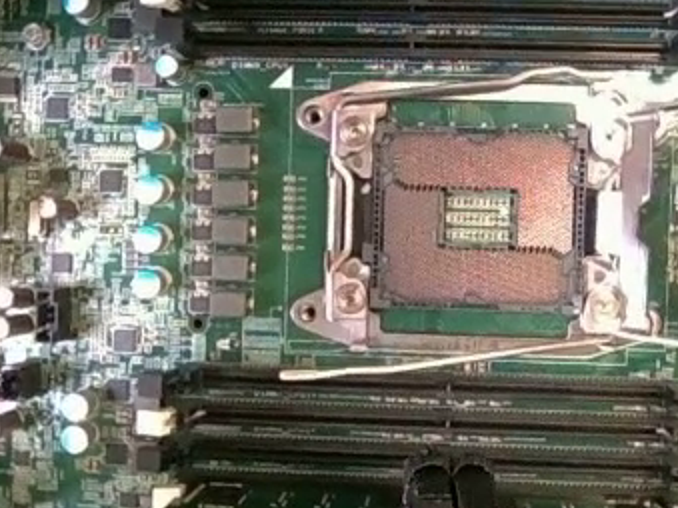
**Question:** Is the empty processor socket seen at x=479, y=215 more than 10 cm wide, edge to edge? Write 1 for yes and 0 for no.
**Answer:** 0

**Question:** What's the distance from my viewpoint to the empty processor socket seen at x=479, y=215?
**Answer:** About 22.0 cm.

